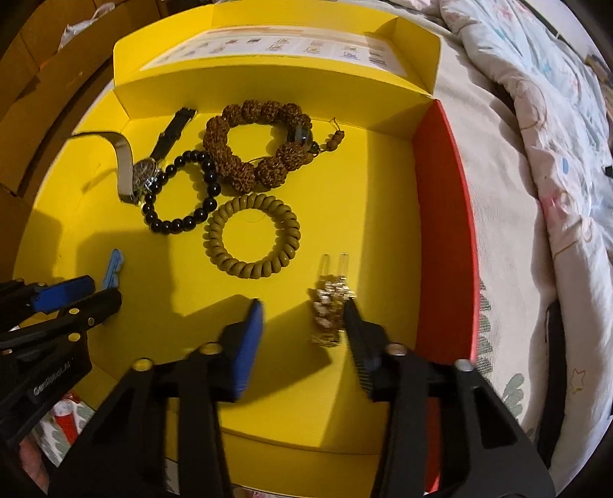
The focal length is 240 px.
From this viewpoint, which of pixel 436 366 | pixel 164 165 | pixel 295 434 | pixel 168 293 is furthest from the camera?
pixel 164 165

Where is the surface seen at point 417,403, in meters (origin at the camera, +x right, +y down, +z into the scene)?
(0.032, 0.044, 0.049)

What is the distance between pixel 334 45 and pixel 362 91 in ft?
0.323

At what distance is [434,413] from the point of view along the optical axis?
0.080 m

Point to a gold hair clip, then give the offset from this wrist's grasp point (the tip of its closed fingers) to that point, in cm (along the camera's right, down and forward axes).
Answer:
(331, 306), offset (1.5, -0.3, -0.1)

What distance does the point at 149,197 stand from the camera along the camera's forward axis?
0.491 feet

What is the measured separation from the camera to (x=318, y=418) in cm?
10.9

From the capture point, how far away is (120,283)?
13.2cm

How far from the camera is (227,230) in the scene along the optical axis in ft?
0.478

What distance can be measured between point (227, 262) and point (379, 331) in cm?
9.0

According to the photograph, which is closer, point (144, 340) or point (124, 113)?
point (144, 340)

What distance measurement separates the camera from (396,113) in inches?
6.53

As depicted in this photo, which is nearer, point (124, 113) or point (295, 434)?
point (295, 434)

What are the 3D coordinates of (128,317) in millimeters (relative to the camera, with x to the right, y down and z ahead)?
(-117, 48, 124)

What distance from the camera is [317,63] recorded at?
149mm

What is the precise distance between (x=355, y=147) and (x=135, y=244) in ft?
0.610

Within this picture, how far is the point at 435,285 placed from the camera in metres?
0.122

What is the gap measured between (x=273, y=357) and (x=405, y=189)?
0.148m
